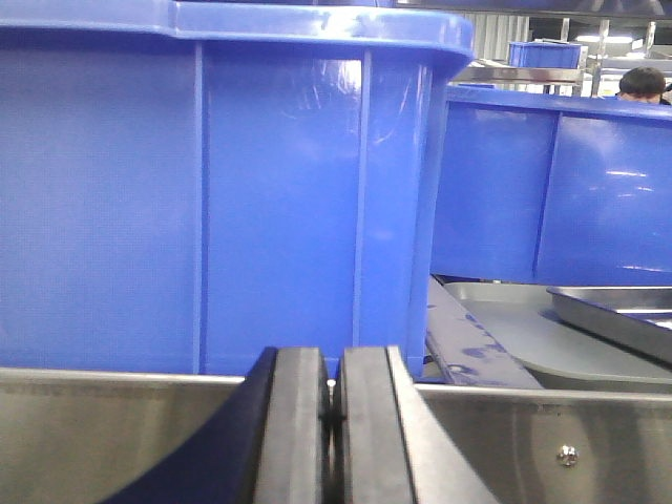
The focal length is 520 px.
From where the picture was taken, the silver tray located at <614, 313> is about thirty-seven centimetres away.
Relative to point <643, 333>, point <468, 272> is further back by sixteen centimetres.
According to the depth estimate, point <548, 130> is forty-eight centimetres from the camera.
